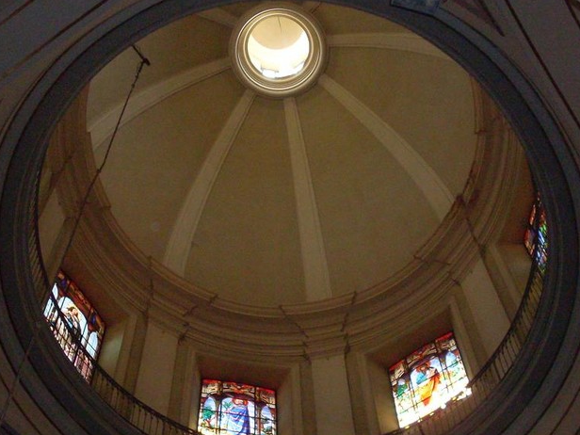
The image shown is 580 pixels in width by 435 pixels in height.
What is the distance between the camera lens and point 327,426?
11287 mm

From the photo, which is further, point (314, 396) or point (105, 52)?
point (314, 396)

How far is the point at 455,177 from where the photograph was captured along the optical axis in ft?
44.5

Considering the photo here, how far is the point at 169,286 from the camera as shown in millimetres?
12682

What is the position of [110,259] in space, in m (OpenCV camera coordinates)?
(-2.67, 0.63, 12.02)

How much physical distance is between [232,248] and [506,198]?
527 centimetres

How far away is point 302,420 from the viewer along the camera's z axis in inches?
455

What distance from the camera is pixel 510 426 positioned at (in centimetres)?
887

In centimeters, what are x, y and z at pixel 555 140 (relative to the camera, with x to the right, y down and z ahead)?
(264, -76, 793)

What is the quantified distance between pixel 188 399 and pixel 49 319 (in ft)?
8.58

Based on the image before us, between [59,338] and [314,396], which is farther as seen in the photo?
[314,396]

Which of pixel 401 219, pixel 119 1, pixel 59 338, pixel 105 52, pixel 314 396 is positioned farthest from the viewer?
pixel 401 219

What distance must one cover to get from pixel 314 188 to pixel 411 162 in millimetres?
1942

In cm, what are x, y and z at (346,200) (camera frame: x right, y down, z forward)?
(106, -32, 1491)

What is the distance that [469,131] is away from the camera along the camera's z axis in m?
13.3

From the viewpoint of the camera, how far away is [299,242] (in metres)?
14.7

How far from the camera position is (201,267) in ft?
46.1

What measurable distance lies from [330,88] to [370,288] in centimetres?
445

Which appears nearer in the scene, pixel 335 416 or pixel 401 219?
pixel 335 416

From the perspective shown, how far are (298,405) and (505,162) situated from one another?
4.67m

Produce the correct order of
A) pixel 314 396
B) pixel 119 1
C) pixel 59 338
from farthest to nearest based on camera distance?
pixel 314 396, pixel 59 338, pixel 119 1

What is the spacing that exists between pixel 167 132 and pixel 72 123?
351 centimetres

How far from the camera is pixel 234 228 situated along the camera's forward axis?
48.5ft
